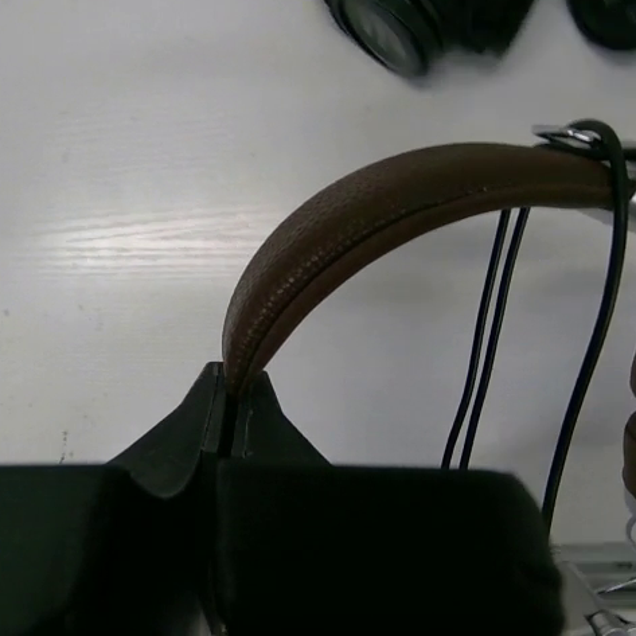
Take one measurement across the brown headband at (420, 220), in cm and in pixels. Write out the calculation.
Real span ≈ 8.0 cm
Endpoints: (226, 318), (558, 152)
Span in the image = √((558 − 226)² + (318 − 152)²) = 371 px
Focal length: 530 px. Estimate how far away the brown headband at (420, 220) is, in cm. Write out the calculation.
Depth = focal length × real span / span in the image = 530 × 8.0 / 371 = 11.4 cm
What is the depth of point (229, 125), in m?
0.327
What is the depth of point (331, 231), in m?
0.109
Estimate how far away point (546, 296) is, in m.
0.327
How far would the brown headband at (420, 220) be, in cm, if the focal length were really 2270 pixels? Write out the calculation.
Depth = focal length × real span / span in the image = 2270 × 8.0 / 371 = 48.9 cm
